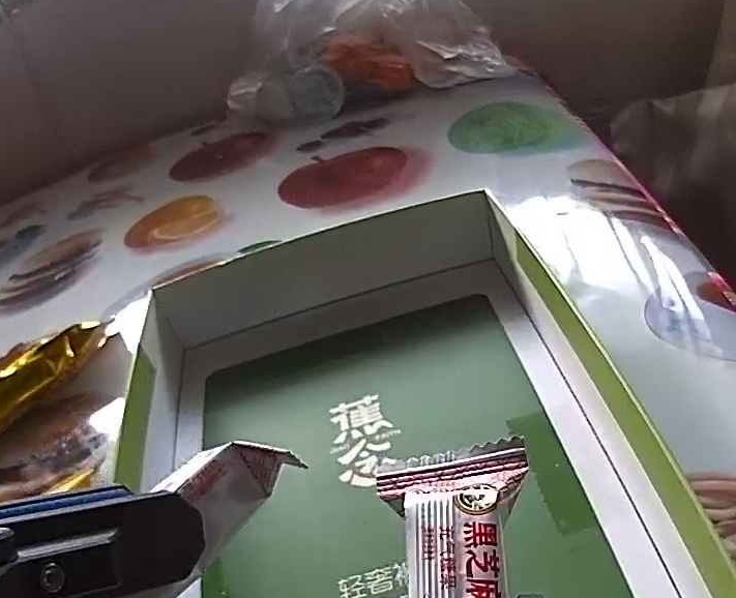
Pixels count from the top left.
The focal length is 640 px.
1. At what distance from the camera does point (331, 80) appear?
19.6 inches
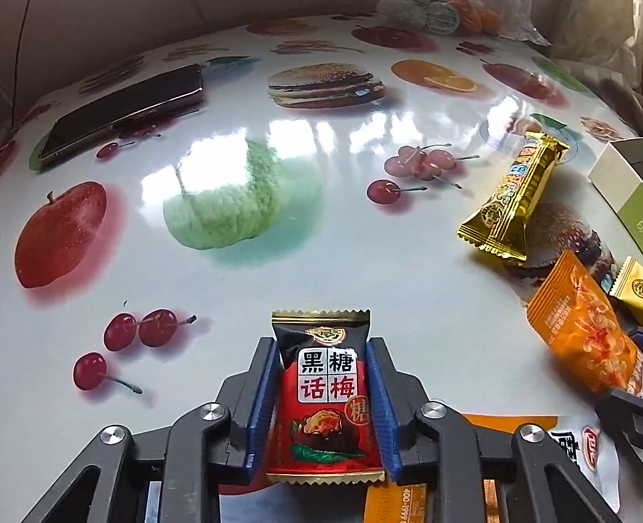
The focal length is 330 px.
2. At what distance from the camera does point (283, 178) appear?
7.2 inches
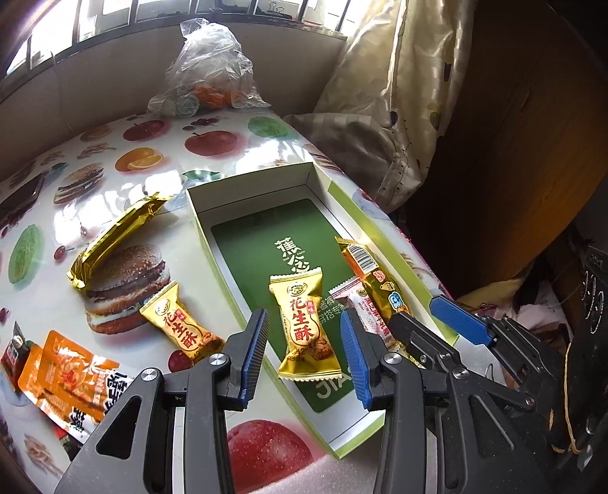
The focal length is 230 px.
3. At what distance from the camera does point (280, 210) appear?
9.8 inches
